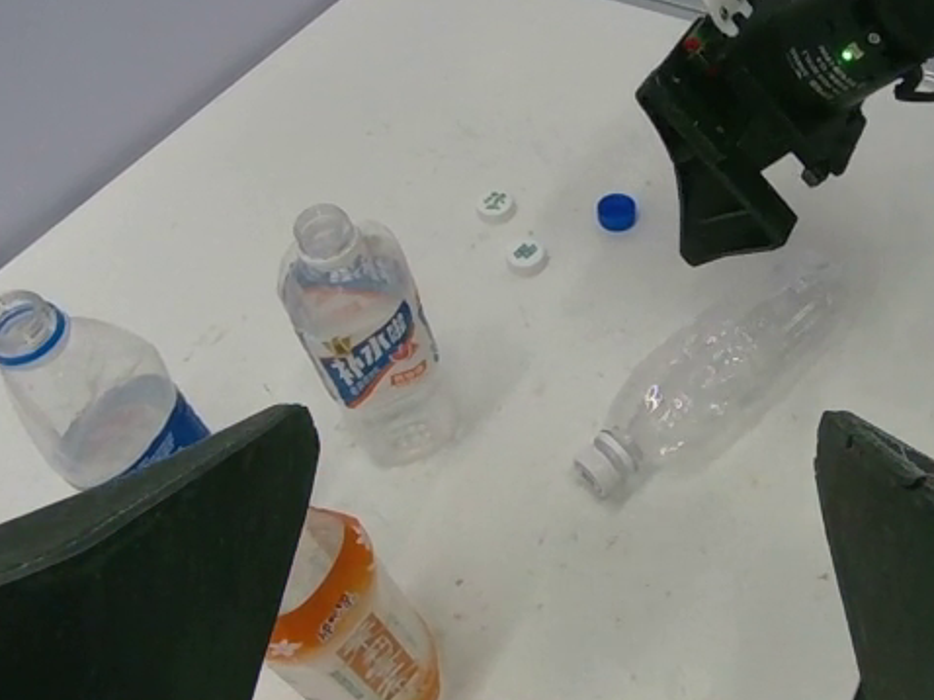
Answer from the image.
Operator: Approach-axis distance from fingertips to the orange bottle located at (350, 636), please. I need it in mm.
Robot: Around 37 mm
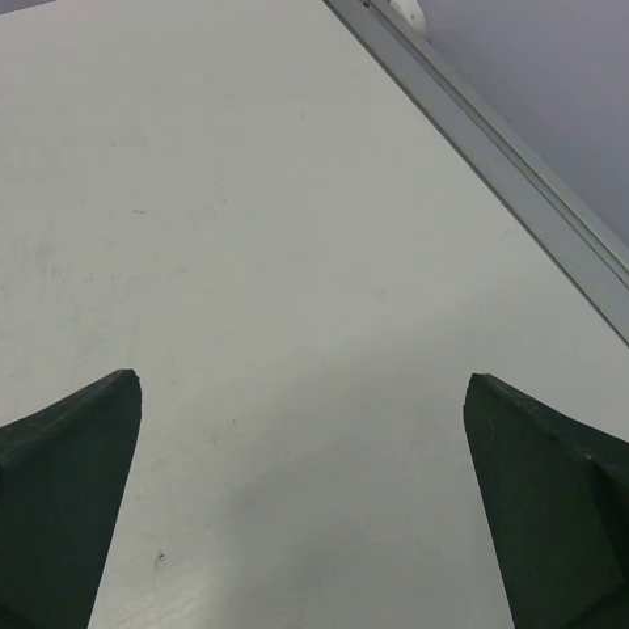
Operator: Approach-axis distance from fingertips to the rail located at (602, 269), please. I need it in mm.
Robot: Around 126 mm
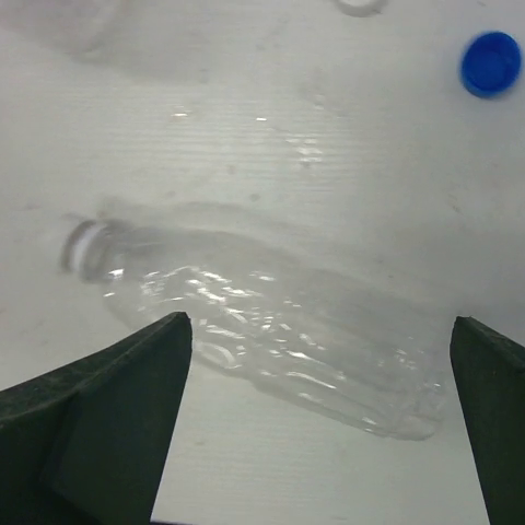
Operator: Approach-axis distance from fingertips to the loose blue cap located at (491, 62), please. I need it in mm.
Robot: Around 151 mm
